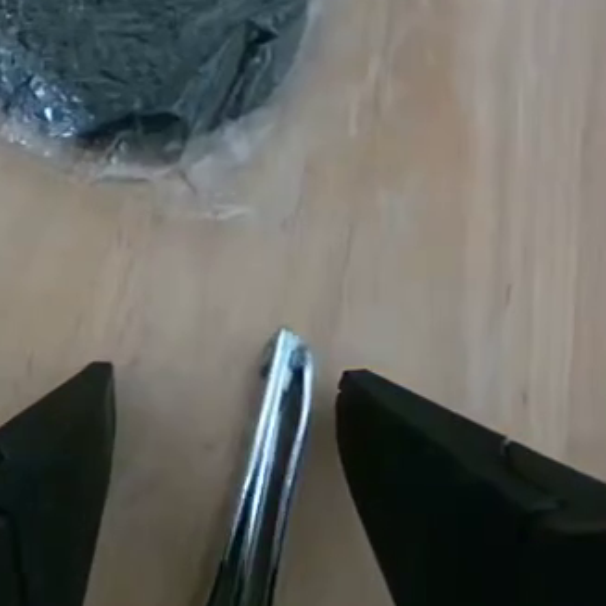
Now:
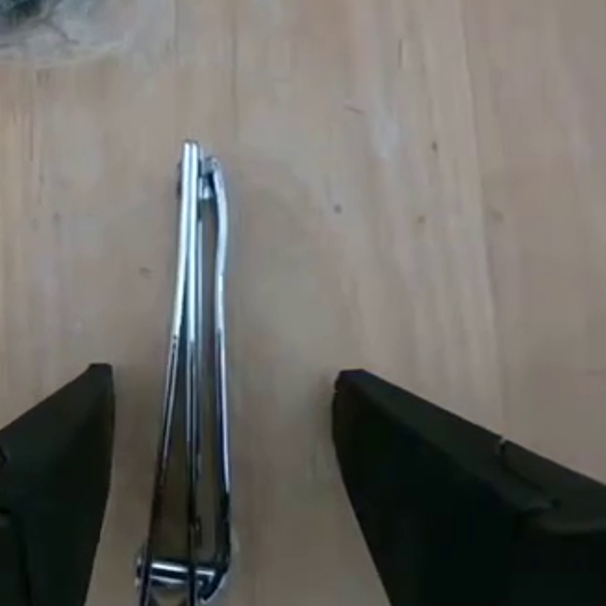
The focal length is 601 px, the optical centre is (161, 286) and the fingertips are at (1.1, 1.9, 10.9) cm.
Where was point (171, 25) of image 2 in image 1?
[292, 205]
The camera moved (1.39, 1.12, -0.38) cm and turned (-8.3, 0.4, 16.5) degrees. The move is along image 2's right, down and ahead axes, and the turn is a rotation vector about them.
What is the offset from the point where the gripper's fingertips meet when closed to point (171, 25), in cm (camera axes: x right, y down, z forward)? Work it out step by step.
Same point in image 1: (292, 205)
Lens distortion: small
Corrected for the turn = (292, 205) rotated by (8.3, -0.4, -16.5) degrees = (250, 80)
Shift in x = 250 - 171 = 79 px
Pixels from centre = 250 - 161 = 89 px
Depth = (focal length × move right - pixels from centre × move ahead) / shift = (601 × 1.39 - 89 × (-0.38)) / 79 = (835.39 - (-33.82)) / 79 = 869.21 / 79 = 11.0 cm
Right of the camera = (x - centre x) × depth / focal length = (171 - 161) × 11.0 / 601 = 0.2 cm
Down from the camera = (y - centre y) × depth / focal length = (25 - 286) × 11.0 / 601 = -4.8 cm
From the fingertips = (right, down, depth) - fingertips = (0.2, -4.8, 11.0) - (1.1, 1.9, 10.9) = (-0.9, -6.7, 0.1) cm
Between the fingers? no
